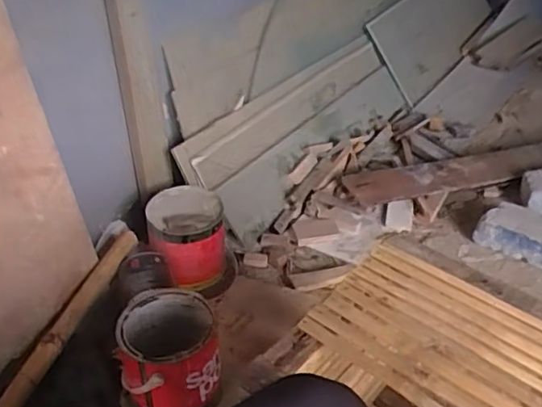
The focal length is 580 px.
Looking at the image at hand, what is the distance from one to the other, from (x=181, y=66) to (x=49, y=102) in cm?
30.0

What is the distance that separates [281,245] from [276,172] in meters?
0.198

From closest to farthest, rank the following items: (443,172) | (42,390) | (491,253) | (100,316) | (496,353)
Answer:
(496,353)
(42,390)
(100,316)
(491,253)
(443,172)

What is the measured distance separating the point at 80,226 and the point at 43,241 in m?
0.078

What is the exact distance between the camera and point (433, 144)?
1600 mm

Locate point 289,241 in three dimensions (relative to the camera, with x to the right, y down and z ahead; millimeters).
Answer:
(41, 85, 1273)

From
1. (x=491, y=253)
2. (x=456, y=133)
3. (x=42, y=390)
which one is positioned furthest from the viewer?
(x=456, y=133)

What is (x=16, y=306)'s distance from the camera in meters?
0.959

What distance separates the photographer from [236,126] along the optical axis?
1.330 metres

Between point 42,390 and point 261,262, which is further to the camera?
point 261,262

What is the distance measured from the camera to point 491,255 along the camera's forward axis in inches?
49.33

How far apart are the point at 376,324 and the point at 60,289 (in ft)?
2.005

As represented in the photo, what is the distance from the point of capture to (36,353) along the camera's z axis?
3.081ft

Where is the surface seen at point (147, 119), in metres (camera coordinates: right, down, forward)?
(-0.254, -0.173, 1.185)

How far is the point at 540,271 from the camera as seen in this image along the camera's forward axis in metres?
1.199

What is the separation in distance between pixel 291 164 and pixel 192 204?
341mm

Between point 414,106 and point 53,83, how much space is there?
1.107 m

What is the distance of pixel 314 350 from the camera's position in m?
0.633

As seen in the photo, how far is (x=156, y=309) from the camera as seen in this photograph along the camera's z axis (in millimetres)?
938

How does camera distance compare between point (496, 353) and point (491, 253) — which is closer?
point (496, 353)

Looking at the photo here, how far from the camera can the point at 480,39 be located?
7.245 ft

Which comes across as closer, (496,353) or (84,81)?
(496,353)

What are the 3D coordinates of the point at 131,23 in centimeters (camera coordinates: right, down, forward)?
(-26.2, -33.5, 108.0)
